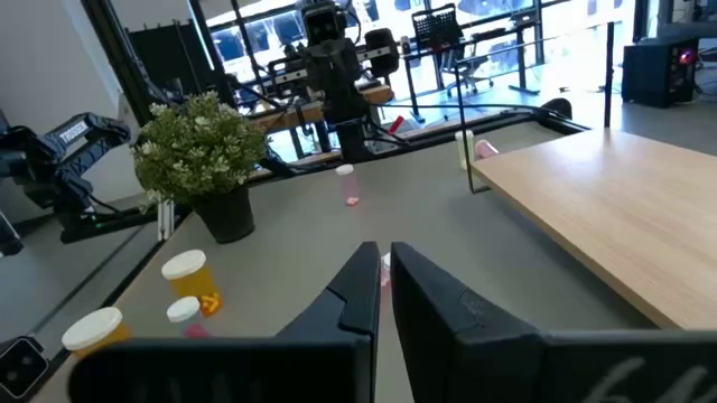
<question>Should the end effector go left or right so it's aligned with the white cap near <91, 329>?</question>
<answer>Left</answer>
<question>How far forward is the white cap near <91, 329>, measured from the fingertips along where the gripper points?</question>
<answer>6.9 in</answer>
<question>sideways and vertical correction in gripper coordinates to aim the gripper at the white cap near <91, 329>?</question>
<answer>Left: 10.1 in and down: 6.9 in</answer>
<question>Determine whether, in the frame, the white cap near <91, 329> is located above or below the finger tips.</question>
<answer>Below</answer>
